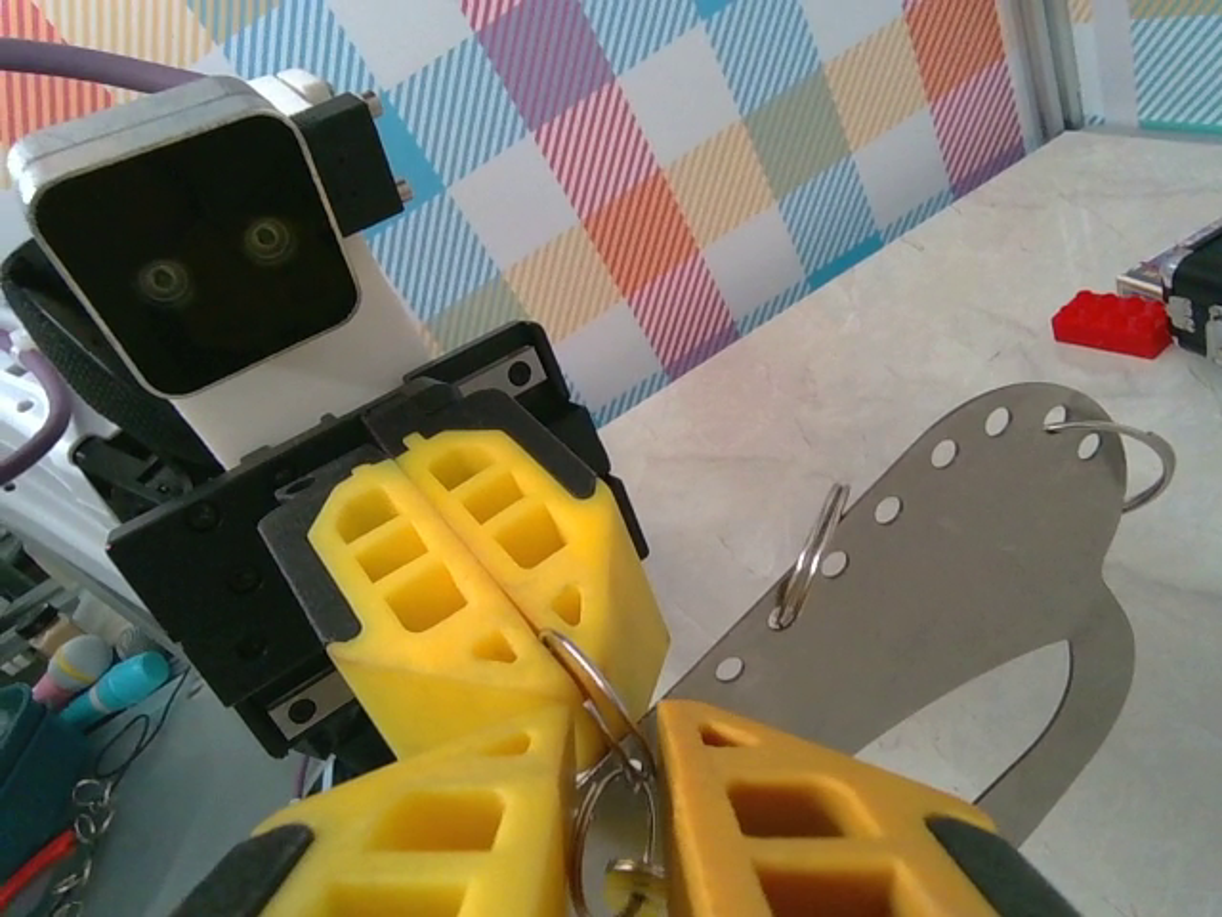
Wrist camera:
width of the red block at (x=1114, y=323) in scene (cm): 3.6
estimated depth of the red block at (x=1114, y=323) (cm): 46.4
